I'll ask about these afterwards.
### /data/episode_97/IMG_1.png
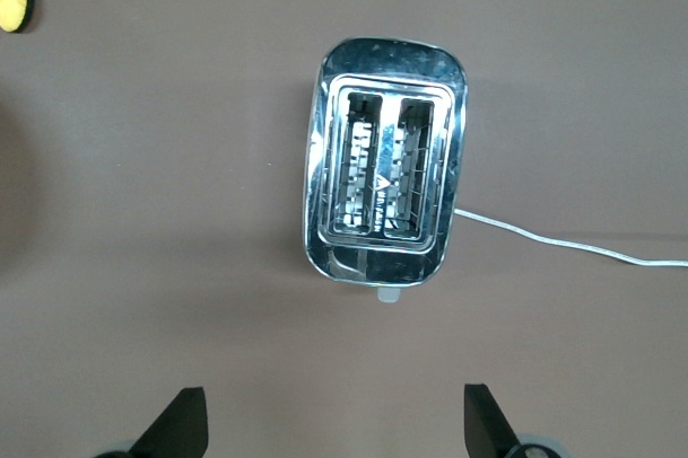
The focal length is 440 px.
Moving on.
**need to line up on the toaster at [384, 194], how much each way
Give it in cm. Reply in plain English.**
It needs 3.4 centimetres to the right and 6.7 centimetres up.

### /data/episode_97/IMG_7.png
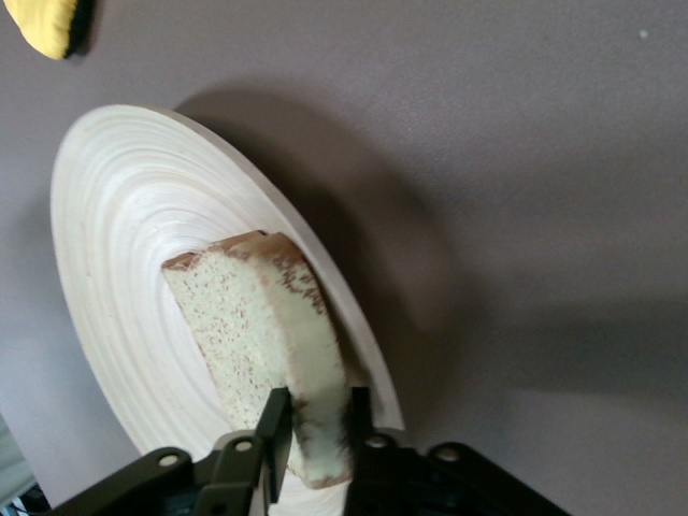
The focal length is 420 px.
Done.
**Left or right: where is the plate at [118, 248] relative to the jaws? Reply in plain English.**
The answer is left.

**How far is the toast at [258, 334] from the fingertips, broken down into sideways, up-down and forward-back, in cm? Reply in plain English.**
2.3 centimetres to the left, 3.1 centimetres up and 0.0 centimetres back, gripper frame.

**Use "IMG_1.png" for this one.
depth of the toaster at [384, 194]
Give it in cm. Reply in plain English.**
About 44.0 centimetres from the camera.

